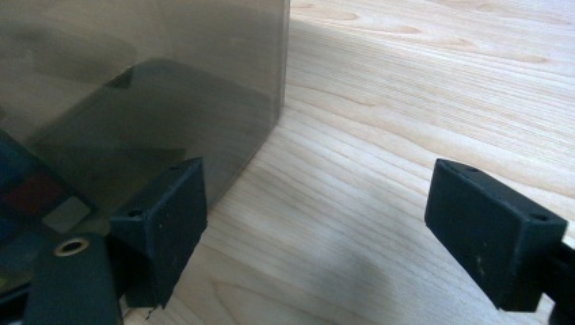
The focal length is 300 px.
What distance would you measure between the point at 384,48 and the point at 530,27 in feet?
0.38

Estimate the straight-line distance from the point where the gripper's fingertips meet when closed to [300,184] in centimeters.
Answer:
3.4

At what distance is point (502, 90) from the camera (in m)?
0.18

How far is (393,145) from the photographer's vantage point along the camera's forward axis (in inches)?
6.24

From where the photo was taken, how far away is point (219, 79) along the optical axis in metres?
0.10

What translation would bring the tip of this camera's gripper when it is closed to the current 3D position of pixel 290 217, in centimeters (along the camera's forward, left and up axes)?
(2.4, 0.7, -1.9)

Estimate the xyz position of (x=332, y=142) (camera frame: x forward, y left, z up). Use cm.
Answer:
(16.1, -2.5, 1.1)

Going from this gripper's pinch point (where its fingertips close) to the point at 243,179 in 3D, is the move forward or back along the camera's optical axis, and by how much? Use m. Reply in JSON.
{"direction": "forward", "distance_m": 0.037}

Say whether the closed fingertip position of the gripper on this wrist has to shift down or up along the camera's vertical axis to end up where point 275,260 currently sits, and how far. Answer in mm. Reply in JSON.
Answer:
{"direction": "down", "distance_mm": 35}

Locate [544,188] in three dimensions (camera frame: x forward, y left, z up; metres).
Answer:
(0.139, -0.122, -0.013)

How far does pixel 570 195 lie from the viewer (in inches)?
5.36

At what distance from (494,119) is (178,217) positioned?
17.6 centimetres

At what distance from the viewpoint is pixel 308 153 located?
0.517 feet

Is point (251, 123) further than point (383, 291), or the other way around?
point (251, 123)

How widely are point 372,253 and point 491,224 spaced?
0.06 m

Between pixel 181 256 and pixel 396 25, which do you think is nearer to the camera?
pixel 181 256

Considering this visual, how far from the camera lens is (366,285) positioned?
11.7cm

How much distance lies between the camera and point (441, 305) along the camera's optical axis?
4.38 inches

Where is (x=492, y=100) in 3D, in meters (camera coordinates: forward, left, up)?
(0.176, -0.124, 0.037)

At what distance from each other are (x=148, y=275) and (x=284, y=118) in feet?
0.41

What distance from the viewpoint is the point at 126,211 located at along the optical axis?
0.06 metres

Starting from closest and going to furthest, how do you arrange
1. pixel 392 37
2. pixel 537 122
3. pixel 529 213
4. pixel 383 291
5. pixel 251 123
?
pixel 529 213
pixel 383 291
pixel 251 123
pixel 537 122
pixel 392 37

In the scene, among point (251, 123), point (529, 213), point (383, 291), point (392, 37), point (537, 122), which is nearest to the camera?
point (529, 213)

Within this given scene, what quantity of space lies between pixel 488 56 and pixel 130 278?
0.24 m

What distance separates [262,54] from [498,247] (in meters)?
0.10

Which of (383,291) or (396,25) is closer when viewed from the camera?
(383,291)

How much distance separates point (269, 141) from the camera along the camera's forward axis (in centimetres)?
16.4
